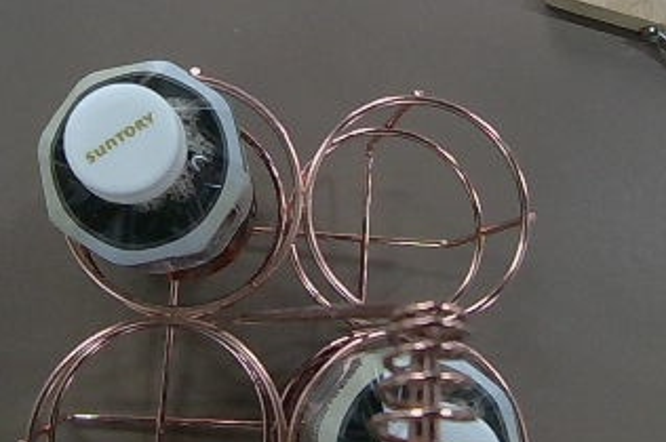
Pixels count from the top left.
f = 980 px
### Which is it in the photo: is the white cap at [121, 133] to the left or to the right of the handle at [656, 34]?
left

### to bring the handle to the white cap at [121, 133], closer to camera or farther from camera?
closer

### Quick one: in the image, is the handle down or up from the white cap at [121, 133]?
up

